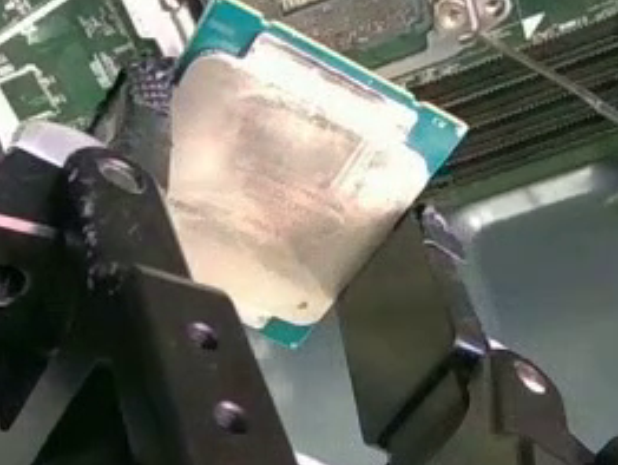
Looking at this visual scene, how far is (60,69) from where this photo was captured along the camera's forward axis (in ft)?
0.902

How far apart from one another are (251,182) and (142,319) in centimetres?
6.2

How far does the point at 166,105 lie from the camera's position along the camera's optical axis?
0.137 m

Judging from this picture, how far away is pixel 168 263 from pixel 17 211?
20 mm

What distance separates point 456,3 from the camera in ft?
0.878

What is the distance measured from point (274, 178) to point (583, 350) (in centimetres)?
14.1

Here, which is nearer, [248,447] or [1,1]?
[248,447]

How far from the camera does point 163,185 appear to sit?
0.413 ft

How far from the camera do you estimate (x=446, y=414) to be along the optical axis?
0.396ft

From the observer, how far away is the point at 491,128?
295 mm

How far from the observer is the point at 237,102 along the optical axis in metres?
0.139

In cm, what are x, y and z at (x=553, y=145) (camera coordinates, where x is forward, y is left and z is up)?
(30.0, -7.5, 2.7)

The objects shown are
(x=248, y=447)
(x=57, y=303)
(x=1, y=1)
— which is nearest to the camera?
(x=248, y=447)

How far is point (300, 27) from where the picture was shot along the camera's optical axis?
10.65 inches

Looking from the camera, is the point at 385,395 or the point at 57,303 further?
the point at 385,395

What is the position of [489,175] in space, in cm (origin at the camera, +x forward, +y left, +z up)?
(30.6, -5.7, 1.8)

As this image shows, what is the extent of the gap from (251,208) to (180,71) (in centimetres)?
2.4

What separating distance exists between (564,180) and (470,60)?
0.055 m

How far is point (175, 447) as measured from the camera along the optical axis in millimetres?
73

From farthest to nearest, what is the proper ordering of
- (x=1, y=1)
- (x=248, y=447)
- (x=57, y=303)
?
1. (x=1, y=1)
2. (x=57, y=303)
3. (x=248, y=447)

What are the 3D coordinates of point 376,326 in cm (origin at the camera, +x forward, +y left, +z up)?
(14.4, -1.0, -1.4)

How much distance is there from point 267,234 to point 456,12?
5.66 inches
